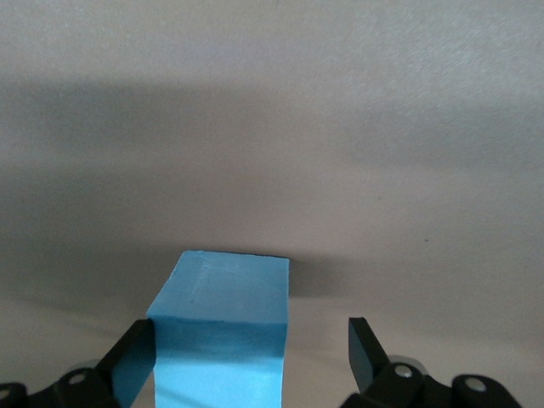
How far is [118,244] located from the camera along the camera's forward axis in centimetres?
20.0

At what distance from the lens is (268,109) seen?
172mm

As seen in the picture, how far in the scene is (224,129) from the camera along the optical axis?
17.6cm

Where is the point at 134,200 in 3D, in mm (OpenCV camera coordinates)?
(-81, -3, 191)

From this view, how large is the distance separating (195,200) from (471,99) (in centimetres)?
15.8

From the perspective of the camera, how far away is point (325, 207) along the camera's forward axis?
7.51 inches

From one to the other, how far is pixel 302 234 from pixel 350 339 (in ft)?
0.23

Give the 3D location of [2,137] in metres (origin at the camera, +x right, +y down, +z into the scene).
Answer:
(-0.148, -0.037, 0.177)

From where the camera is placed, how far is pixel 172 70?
16.6cm

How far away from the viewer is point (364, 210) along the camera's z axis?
0.19 meters

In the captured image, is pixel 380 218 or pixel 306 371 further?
pixel 306 371

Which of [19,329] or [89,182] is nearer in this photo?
[89,182]

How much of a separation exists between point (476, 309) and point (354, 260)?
91 mm

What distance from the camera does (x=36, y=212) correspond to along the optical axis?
19.3 cm

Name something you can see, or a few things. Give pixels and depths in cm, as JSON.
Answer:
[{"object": "blue block", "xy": [223, 324], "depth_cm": 14.1}]

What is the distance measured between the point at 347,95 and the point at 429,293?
5.36 inches

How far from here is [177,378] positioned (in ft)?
0.49
